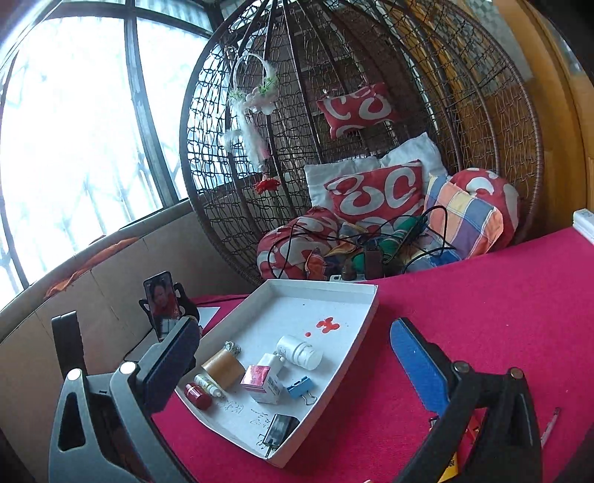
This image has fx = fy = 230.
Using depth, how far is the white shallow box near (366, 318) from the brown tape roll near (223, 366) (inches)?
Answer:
8.4
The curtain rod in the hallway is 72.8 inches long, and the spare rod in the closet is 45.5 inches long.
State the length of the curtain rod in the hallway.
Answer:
72.8 inches
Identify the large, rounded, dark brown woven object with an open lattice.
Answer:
It is a wicker hanging egg chair.
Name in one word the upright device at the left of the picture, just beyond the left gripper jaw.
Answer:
Phone
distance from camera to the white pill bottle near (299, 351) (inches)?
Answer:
11.2
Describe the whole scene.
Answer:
A shallow white tray of small items, including a white bottle and a small carton, sits on a bright pinkish-red surface between two gripper jaws. Behind it is a large woven chair filled with patterned cushions and tangled cables. Bright windows line the left side, and wood paneling is visible on the right.
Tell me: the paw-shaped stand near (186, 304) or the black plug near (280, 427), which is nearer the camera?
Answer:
black plug
